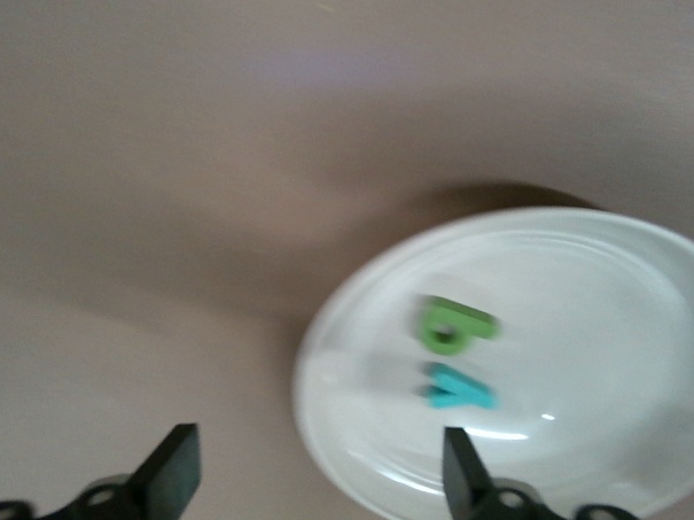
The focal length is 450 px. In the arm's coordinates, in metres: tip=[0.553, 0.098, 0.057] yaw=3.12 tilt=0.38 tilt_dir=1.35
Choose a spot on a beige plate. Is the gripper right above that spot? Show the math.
Beige plate: at (638, 333)
Where the gripper would land: (337, 358)
Error right in the image: about 0.134 m
Error up in the image: about 0.014 m
Image right, in the arm's axes = (cos(yaw), sin(yaw)) = (cos(3.12), sin(3.12)) = (-1.000, 0.022)
Image up, in the arm's axes = (-sin(yaw), cos(yaw)) = (-0.022, -1.000)
Move = error right * image right + error up * image up = 0.134 * (-1.000, 0.022) + 0.014 * (-0.022, -1.000) = (-0.134, -0.011) m
Goal = tip + move = (0.553, 0.098) + (-0.134, -0.011) = (0.419, 0.087) m
Distance to move = sqrt((-0.134)^2 + (-0.011)^2) = 0.134 m
Lined up (within 0.02 m)? 0.134 >= 0.02, so no
